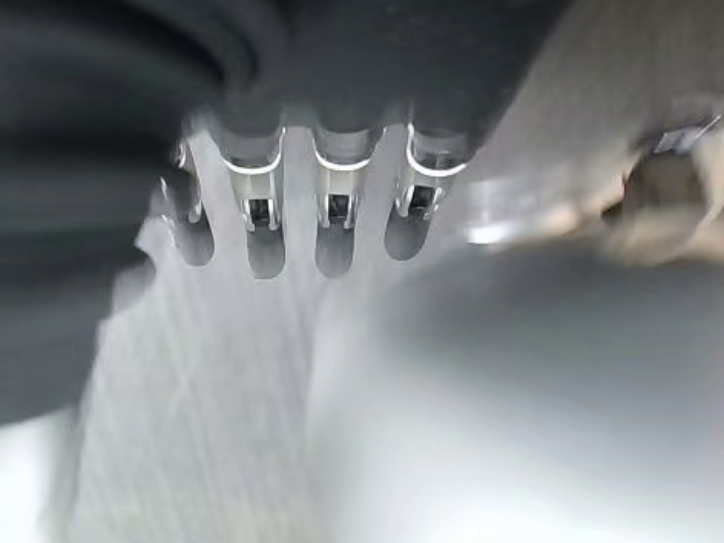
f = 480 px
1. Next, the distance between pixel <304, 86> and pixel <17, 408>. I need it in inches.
2 inches
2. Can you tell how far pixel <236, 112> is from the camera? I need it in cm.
7 centimetres
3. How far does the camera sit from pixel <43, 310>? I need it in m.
0.05 metres
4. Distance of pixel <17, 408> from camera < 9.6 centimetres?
yes
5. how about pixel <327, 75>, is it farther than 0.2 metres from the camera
no
